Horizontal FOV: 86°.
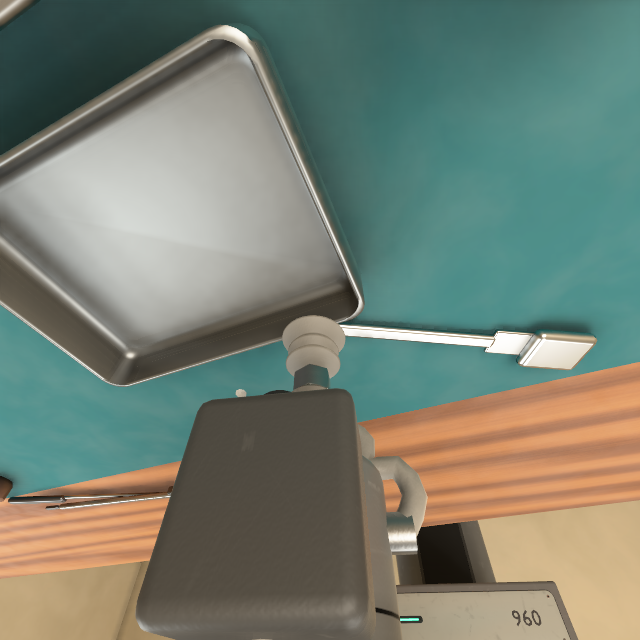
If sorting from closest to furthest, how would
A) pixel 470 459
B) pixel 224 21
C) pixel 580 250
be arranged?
pixel 224 21
pixel 580 250
pixel 470 459

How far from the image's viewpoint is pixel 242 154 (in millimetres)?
130

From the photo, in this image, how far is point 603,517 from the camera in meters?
1.556

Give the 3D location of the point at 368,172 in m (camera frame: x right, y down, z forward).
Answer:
(0.019, -0.059, 0.137)

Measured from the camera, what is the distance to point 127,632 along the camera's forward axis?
2.035 m

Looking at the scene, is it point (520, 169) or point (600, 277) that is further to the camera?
point (600, 277)

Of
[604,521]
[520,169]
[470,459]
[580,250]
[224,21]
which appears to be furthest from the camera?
[604,521]

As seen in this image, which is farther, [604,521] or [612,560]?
[604,521]

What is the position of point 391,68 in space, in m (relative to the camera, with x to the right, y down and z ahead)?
(0.024, -0.084, 0.114)

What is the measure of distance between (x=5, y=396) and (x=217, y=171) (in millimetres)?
239

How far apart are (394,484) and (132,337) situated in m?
0.285

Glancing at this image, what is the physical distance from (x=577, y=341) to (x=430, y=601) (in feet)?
1.606

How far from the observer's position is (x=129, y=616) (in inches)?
82.52

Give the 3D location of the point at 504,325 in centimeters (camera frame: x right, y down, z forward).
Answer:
(10.3, 0.3, 19.1)

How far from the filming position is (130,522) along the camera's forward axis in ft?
1.413

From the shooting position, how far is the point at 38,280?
16.6 centimetres

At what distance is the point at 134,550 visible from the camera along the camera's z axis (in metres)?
0.513

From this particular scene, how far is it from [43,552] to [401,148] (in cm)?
73.5

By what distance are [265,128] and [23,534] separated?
2.068ft

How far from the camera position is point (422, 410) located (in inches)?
10.19

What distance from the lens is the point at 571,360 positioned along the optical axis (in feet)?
0.642

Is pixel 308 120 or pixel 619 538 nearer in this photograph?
pixel 308 120

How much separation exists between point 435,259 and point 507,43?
0.264 ft
